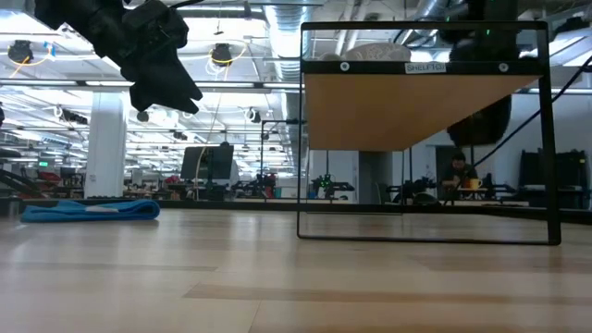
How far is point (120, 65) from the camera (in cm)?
38.4
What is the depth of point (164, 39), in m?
0.365
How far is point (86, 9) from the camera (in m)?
0.362
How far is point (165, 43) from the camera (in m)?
0.362
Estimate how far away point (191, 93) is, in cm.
38.9
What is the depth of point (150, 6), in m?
0.324
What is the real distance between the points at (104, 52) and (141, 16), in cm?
10.3
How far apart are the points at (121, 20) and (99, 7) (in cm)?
9.4
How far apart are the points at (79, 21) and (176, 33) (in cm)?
11.1
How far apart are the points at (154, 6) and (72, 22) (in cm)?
13.0
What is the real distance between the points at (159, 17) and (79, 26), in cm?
12.8
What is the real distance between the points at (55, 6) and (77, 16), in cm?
3.0
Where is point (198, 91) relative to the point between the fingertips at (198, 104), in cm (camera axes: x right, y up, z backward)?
0.6, 1.4, 1.9
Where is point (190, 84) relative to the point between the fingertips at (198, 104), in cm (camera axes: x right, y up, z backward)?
-0.3, 2.1, 2.5
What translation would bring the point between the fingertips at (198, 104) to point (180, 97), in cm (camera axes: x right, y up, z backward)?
-2.9, 1.3, -1.2
